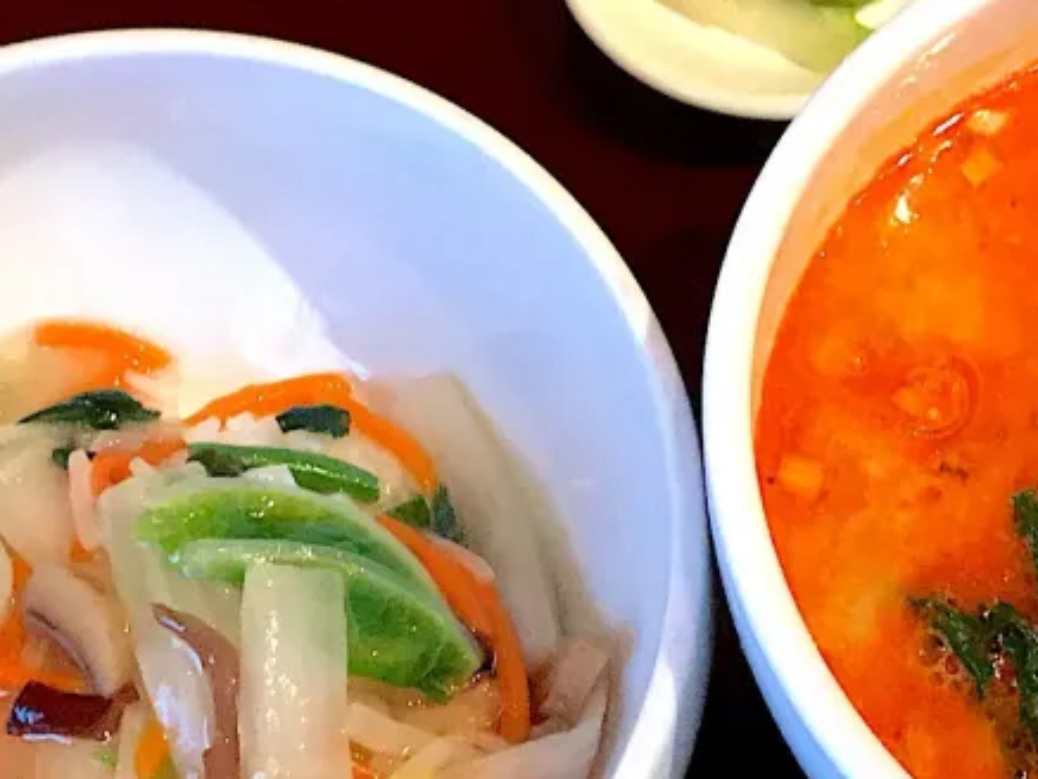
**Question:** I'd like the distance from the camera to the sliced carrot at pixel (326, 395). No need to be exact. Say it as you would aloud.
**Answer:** Forty-three centimetres.

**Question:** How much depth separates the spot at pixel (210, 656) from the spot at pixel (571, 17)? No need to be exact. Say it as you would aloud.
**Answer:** Ten centimetres.

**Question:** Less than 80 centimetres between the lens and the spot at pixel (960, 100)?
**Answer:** Yes.

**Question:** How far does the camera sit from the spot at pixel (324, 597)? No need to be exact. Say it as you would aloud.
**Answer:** Thirty-eight centimetres.

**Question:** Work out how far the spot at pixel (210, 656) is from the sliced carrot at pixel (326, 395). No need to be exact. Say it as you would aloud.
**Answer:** Six centimetres.

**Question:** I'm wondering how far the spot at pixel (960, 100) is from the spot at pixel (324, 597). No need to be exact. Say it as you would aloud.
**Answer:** Twelve centimetres.

